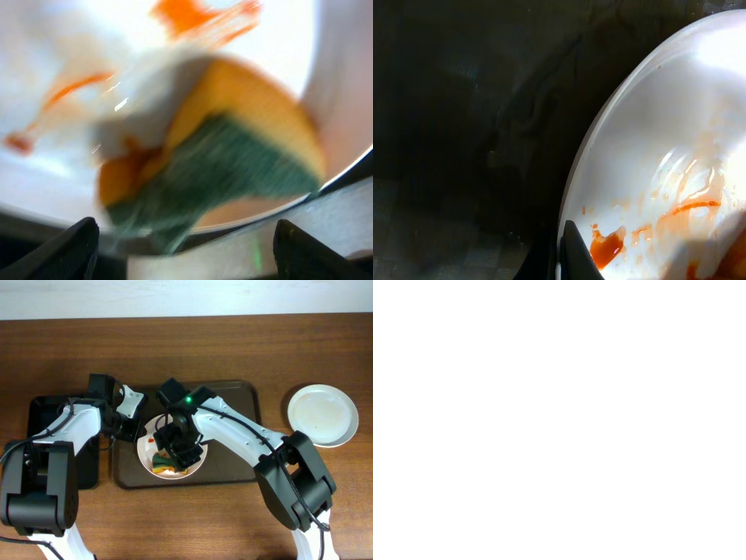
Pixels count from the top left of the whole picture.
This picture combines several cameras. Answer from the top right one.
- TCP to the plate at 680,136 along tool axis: 4 cm
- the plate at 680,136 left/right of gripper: Right
